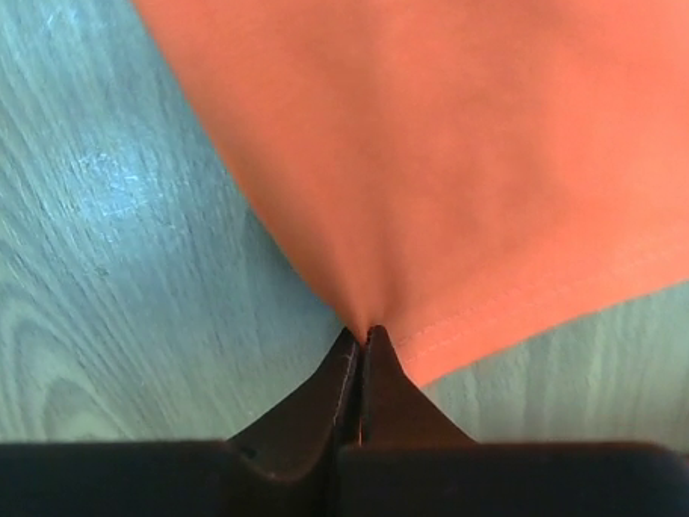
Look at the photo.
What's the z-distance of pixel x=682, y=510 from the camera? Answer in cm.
Pixel x=682, y=510 lies at roughly 3.0cm from the camera.
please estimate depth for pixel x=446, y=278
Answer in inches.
The distance from the camera to pixel x=446, y=278 is 6.2in.
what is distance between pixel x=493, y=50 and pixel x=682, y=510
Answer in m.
distance from pixel x=493, y=50 to pixel x=682, y=510 is roughly 0.115m
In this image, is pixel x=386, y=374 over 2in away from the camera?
Yep
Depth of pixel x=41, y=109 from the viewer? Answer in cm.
Looking through the camera, pixel x=41, y=109 is about 12.5cm away.
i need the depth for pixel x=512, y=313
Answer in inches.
The range from the camera to pixel x=512, y=313 is 6.5in.
